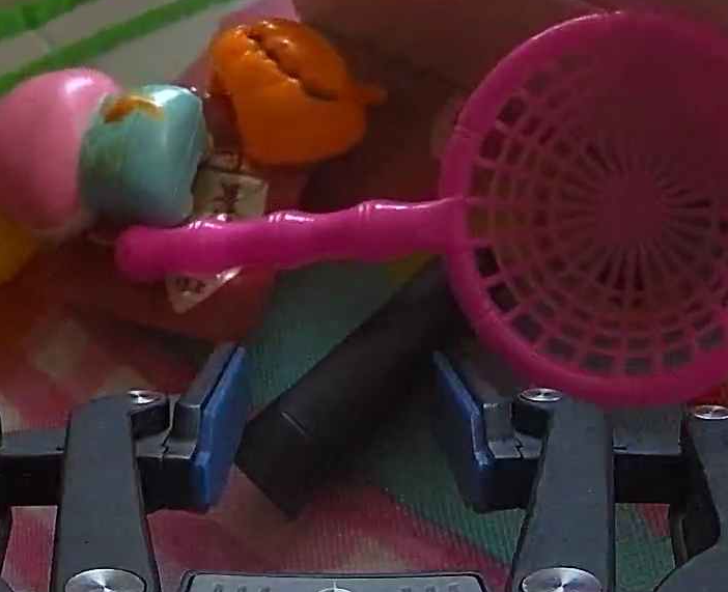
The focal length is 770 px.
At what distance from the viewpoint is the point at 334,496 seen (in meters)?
0.171

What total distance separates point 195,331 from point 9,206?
0.199 ft

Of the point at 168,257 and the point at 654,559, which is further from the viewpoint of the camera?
the point at 168,257

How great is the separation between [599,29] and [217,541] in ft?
0.458

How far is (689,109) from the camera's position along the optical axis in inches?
5.82

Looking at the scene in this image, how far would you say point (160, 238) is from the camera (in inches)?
7.30

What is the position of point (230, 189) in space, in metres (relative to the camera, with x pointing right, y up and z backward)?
(-0.035, 0.028, -0.202)

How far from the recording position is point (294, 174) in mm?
204

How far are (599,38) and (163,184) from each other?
0.110 m

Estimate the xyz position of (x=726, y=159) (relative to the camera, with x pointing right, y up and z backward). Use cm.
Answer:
(7.6, 2.6, -14.8)

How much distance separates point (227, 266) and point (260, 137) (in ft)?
0.128

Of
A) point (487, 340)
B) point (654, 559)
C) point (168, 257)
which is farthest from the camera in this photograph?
point (168, 257)

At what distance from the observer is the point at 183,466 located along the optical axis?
0.100 metres

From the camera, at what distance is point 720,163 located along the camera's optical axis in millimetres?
149

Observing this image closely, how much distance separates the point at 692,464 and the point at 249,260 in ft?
0.385

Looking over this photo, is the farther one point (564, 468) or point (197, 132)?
point (197, 132)

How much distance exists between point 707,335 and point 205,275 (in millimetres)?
117

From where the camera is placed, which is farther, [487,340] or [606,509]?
[487,340]

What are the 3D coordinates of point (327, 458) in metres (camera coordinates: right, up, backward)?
(-0.008, -0.035, -0.163)

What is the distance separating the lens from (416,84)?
230 millimetres

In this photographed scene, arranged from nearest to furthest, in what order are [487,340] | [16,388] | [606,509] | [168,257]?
[606,509] → [487,340] → [168,257] → [16,388]

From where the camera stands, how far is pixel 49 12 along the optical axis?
29.0cm

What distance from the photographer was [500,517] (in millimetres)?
161
